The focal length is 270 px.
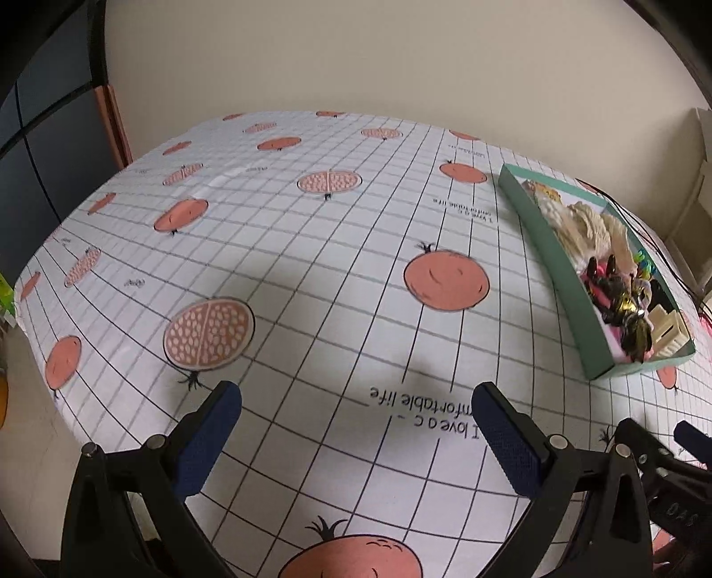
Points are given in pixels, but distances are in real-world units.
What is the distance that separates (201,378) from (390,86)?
2.038 ft

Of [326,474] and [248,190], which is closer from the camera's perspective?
[326,474]

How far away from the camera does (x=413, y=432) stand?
131 mm

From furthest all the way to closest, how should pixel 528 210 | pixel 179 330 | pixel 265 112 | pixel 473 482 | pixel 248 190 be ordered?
pixel 265 112
pixel 248 190
pixel 528 210
pixel 179 330
pixel 473 482

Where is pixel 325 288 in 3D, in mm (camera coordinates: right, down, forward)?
(-20, -12, 191)

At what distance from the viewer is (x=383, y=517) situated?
103mm

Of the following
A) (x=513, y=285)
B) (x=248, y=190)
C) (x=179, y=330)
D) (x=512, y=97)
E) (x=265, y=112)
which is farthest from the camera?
(x=265, y=112)

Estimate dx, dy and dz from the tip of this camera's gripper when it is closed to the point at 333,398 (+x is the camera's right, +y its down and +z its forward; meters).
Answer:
(-0.011, 0.016, 0.012)

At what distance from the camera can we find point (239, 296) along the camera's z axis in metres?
0.185

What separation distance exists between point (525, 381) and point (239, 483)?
17.9 centimetres

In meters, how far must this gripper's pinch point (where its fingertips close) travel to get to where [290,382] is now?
0.041

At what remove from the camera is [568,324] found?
17.3 centimetres

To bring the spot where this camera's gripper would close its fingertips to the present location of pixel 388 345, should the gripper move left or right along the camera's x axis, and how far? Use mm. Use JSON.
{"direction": "right", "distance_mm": 21}

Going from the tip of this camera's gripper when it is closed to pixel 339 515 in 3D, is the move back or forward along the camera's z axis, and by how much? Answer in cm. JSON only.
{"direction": "back", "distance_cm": 2.6}

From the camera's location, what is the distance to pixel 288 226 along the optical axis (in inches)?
9.21

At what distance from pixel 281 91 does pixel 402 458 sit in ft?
2.583

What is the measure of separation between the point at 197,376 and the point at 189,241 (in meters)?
0.146

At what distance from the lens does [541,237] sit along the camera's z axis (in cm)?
21.7

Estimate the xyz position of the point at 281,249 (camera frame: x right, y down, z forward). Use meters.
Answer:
(-0.059, -0.046, 0.215)

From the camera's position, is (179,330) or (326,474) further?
(179,330)

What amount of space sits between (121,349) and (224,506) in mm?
142

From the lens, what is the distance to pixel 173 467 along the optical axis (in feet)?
0.173

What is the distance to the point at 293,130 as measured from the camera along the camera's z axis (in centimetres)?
42.2

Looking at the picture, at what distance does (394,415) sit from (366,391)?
21 millimetres

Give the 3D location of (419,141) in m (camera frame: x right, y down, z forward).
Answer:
(0.111, -0.276, 0.389)

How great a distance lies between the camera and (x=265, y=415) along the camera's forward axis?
13.6 centimetres

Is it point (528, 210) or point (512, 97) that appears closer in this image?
point (528, 210)
